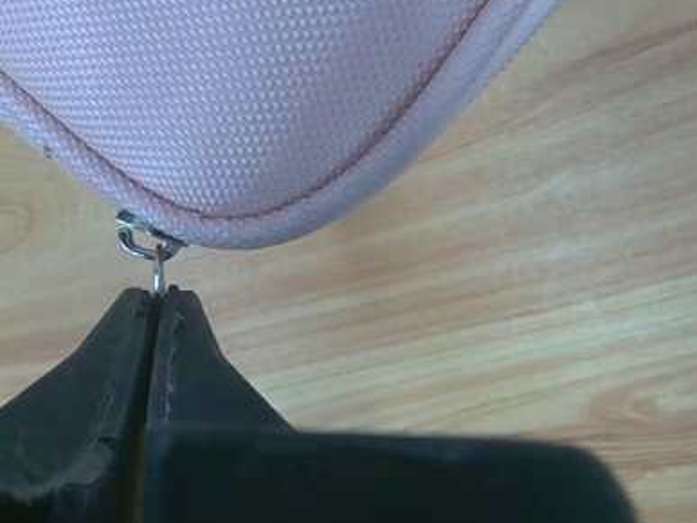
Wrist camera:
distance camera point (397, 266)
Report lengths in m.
Around 0.220 m

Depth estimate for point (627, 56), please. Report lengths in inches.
Around 8.0 in

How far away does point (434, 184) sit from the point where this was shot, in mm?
Around 214 mm

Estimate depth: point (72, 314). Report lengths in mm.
Around 233 mm

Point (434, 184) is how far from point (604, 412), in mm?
Around 75 mm

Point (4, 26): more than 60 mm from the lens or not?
Yes

